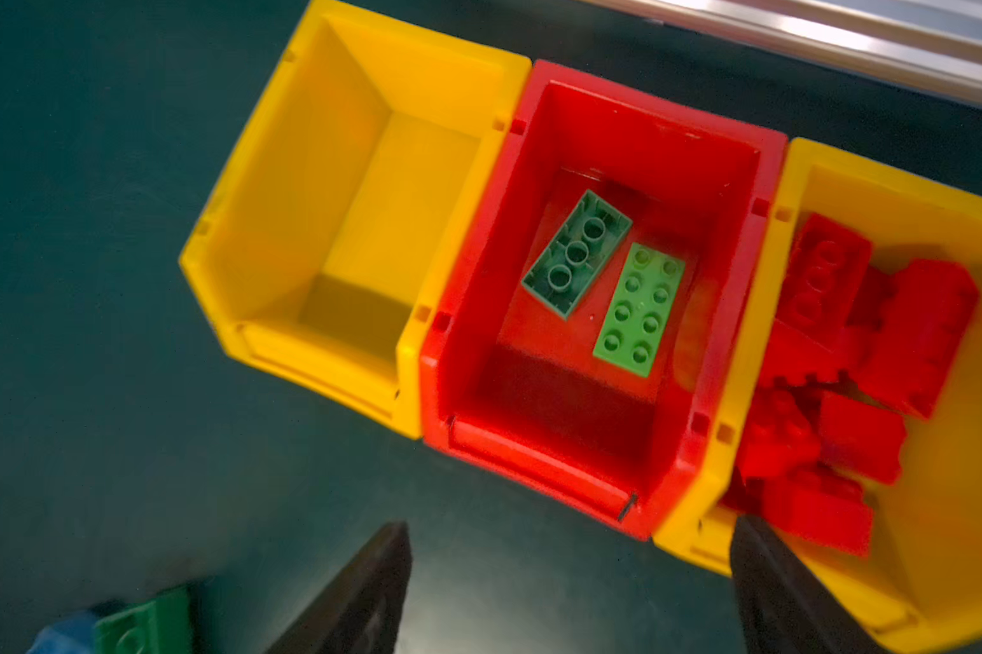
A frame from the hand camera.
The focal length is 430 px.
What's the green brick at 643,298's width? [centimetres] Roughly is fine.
My estimate is 3 centimetres.
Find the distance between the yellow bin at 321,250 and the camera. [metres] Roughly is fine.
0.26 metres or so.
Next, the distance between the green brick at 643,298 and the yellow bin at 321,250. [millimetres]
Just about 194 millimetres.
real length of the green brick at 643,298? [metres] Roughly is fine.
around 0.06 metres
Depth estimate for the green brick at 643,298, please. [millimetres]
Somewhere near 235 millimetres.
